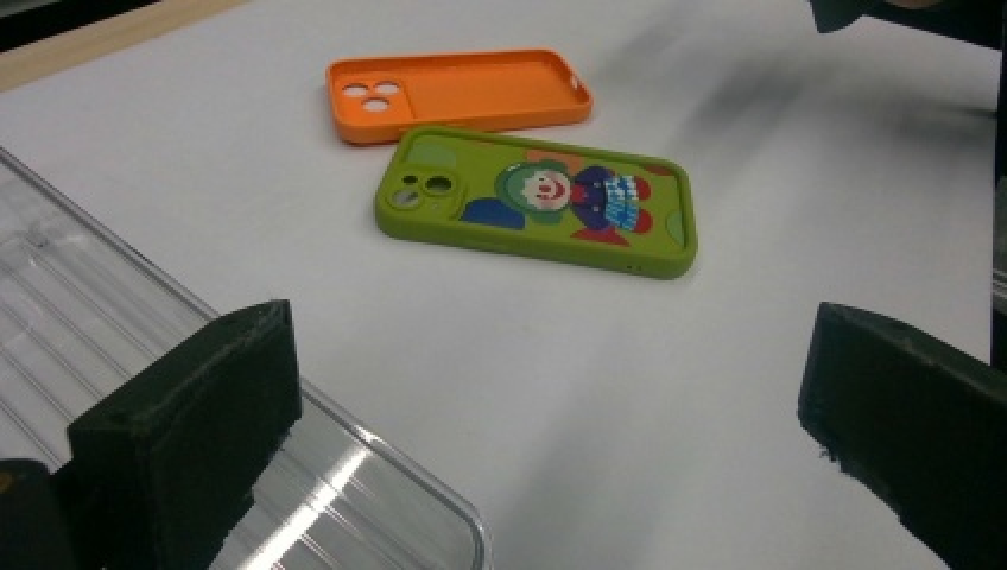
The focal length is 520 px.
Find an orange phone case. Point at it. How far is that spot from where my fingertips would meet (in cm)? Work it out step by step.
Where the fingertips would meet: pixel (547, 319), depth ≈ 11.4 cm
Orange phone case: pixel (459, 93), depth ≈ 32.1 cm
Ahead = object depth - fingertip depth = 32.1 - 11.4 = 20.7 cm
Right of the fingertips ≈ -3.7 cm
Down from the fingertips ≈ -12.7 cm
Distance = √(ahead² + right² + down²) = √(20.7² + (-3.7)² + (-12.7)²) = 24.6 cm
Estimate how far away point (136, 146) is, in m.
0.270
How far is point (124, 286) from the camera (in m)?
0.213
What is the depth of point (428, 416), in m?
0.186
